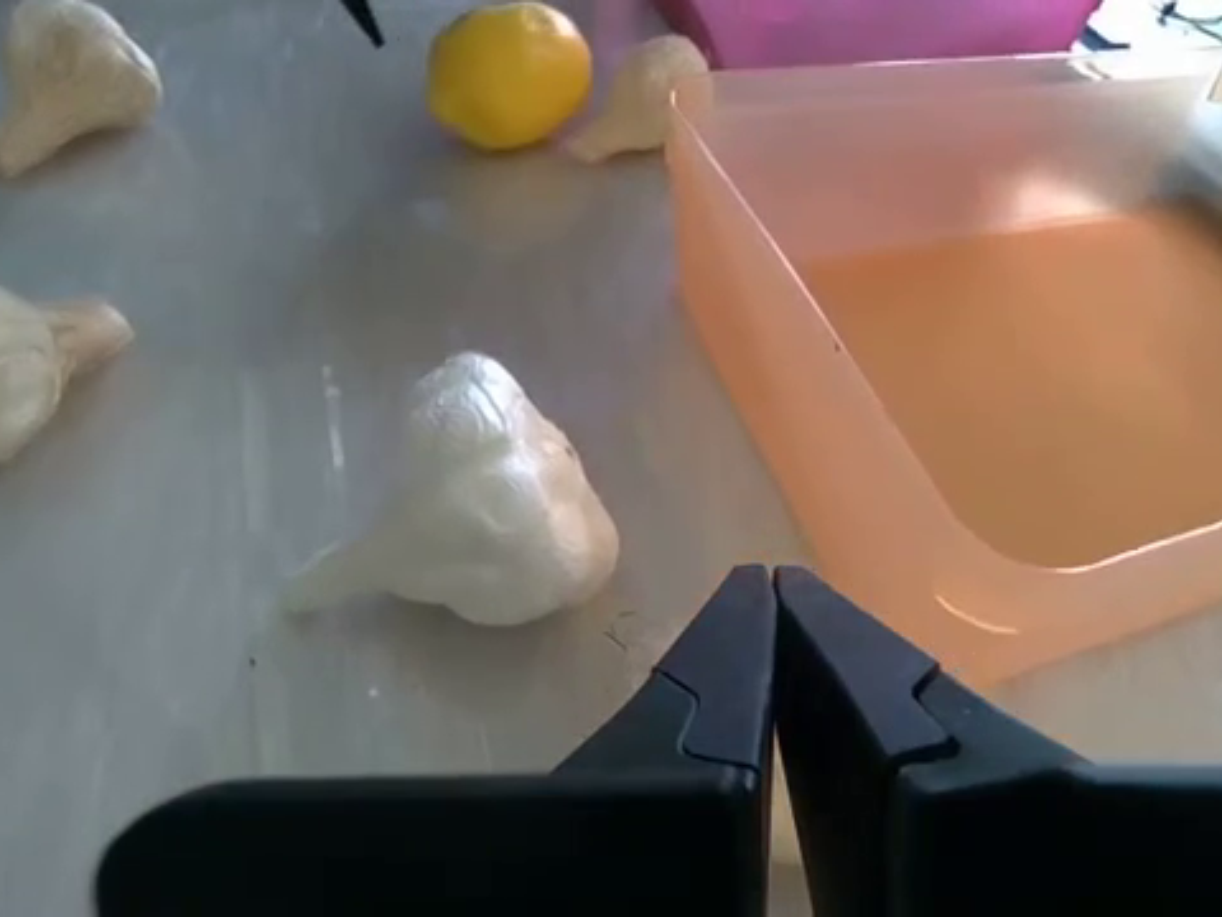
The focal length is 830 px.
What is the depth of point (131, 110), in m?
0.30
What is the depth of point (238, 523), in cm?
20.6
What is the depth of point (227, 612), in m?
0.19
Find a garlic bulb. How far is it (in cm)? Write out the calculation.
Pixel: (479, 497)
Endpoints: (389, 485), (578, 605)
Size in pixels = sqrt((578 - 389)^2 + (605 - 485)^2) = 224 px
True size ≈ 4.7 cm
Distance = focal length * true size / size in pixels = 830 * 4.7 / 224 = 17.4 cm
